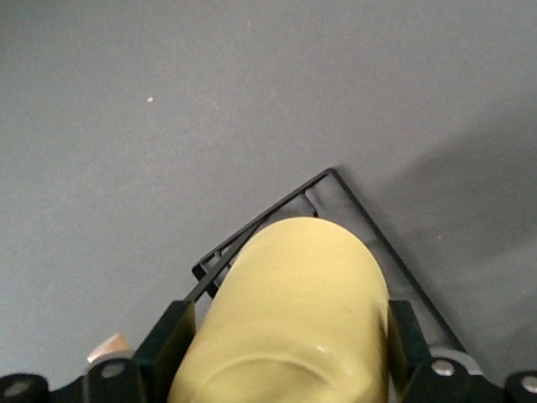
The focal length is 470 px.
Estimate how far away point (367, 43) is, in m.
0.30
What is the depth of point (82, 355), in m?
0.40
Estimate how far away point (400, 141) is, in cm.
31.0
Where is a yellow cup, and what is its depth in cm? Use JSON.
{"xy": [282, 373], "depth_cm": 11.7}
